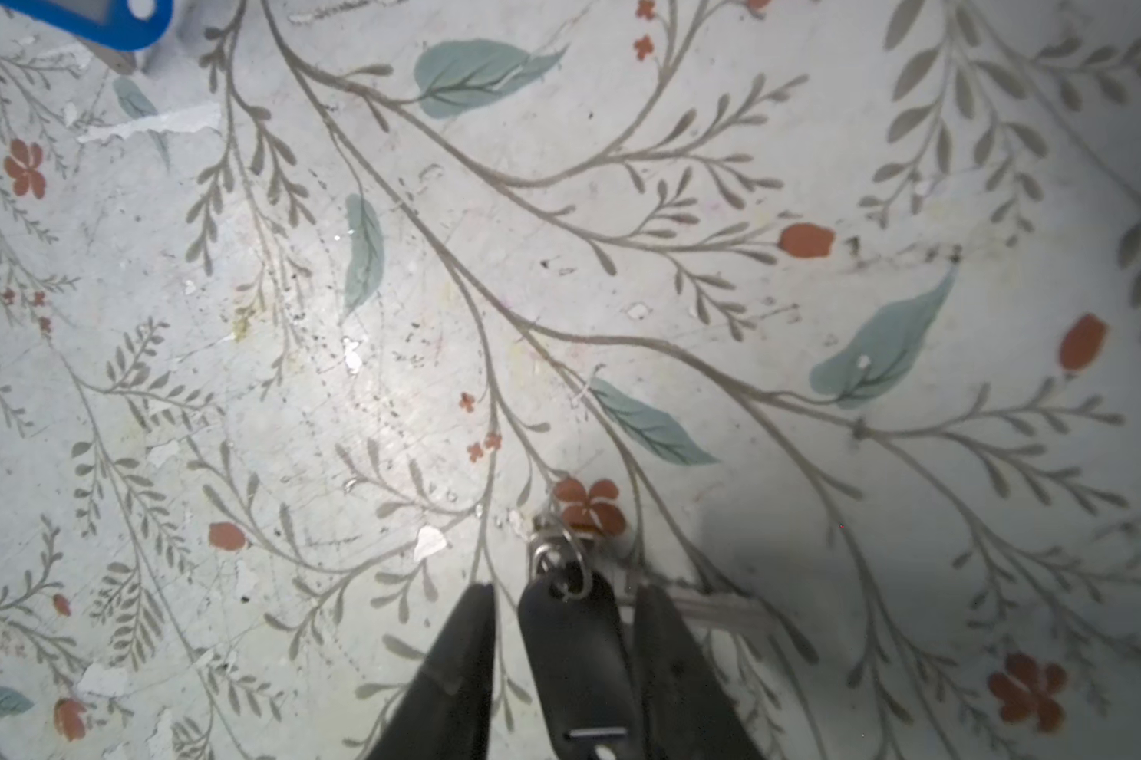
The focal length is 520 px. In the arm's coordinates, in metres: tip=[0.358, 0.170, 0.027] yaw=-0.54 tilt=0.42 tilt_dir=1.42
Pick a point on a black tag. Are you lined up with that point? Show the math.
Black tag: pixel (569, 630)
Where the gripper would land: (568, 581)
Gap right in the picture ~ 0.001 m
Gap up in the picture ~ -0.007 m
Picture right, in the arm's axes = (cos(yaw), sin(yaw)) = (cos(-0.54), sin(-0.54)) = (0.858, -0.514)
Picture up, in the arm's axes = (-sin(yaw), cos(yaw)) = (0.514, 0.858)
Move = gap right * picture right + gap up * picture up = 0.001 * (0.858, -0.514) + (-0.007) * (0.514, 0.858) = (-0.003, -0.007) m
Target = tip + move = (0.358, 0.170) + (-0.003, -0.007) = (0.355, 0.163) m
Length of the move = sqrt((-0.003)**2 + (-0.007)**2) = 0.008 m
Lined up (within 0.02 m)? 0.008 < 0.02, so yes
